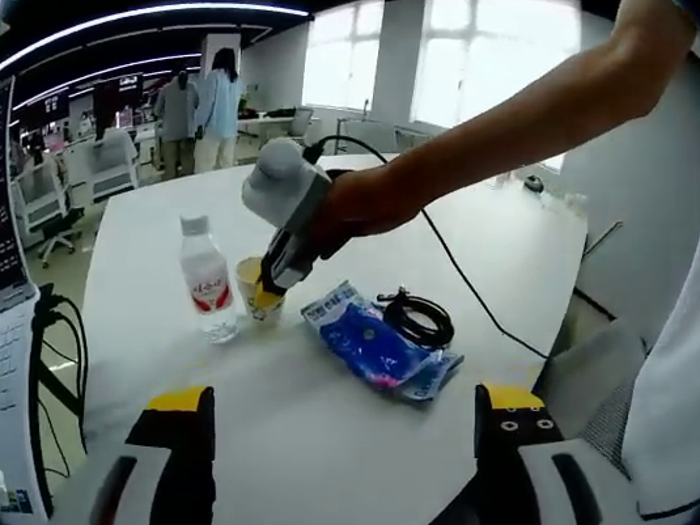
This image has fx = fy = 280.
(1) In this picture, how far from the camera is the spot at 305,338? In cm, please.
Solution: 35.7 cm
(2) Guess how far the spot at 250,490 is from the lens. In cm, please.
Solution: 18.2 cm
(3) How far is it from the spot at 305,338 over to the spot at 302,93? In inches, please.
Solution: 196.8 in
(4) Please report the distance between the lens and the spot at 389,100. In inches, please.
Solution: 117.1 in
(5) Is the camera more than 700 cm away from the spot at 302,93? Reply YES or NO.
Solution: NO
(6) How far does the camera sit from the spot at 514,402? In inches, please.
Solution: 3.3 in
